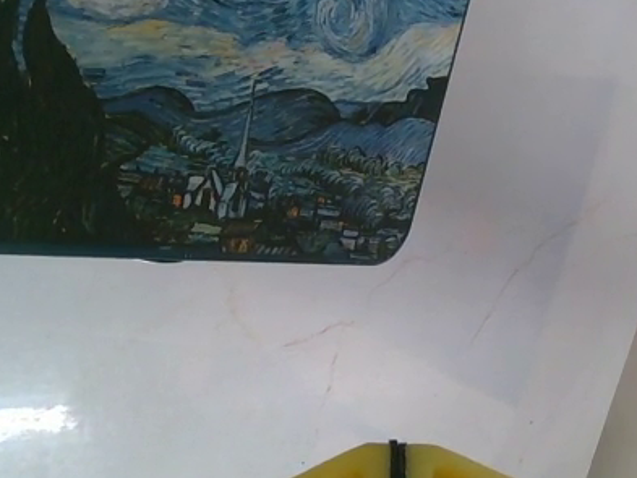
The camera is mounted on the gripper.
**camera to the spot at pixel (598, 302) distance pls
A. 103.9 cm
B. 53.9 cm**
B. 53.9 cm

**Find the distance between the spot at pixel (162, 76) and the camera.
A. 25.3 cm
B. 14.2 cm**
B. 14.2 cm

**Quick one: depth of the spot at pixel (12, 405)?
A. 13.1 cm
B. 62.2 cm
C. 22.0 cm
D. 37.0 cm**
C. 22.0 cm

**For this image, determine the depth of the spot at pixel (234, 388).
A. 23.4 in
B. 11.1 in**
B. 11.1 in

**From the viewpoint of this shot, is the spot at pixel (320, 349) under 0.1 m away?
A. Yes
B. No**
B. No

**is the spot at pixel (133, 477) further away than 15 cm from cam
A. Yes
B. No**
A. Yes

